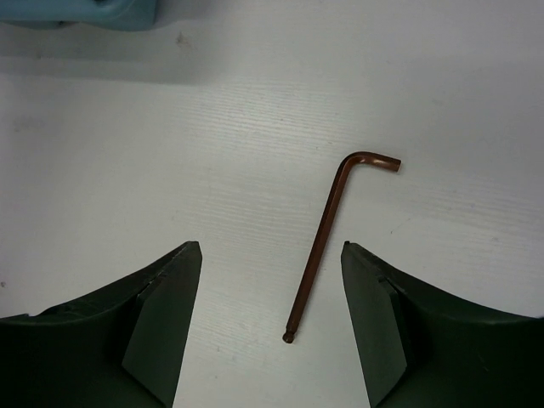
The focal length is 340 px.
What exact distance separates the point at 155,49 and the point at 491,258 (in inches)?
14.41

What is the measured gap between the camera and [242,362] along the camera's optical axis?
0.31 metres

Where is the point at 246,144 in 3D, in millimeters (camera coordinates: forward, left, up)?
(314, 21, 54)

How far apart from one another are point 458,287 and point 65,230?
397 mm

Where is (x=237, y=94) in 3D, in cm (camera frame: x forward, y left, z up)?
(31.9, 3.0, 10.3)

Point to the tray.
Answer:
[102, 13]

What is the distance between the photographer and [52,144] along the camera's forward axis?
386 millimetres

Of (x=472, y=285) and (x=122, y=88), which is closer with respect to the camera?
(x=472, y=285)

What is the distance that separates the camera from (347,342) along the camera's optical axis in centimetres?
28.1

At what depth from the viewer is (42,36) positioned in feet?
1.30

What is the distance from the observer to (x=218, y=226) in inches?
12.59

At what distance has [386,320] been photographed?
3.55 inches

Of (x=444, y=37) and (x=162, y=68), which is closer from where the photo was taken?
(x=444, y=37)

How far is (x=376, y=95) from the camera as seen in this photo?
0.922 ft

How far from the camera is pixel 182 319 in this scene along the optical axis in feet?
0.40

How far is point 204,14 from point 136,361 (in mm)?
341

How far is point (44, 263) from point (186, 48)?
290 millimetres
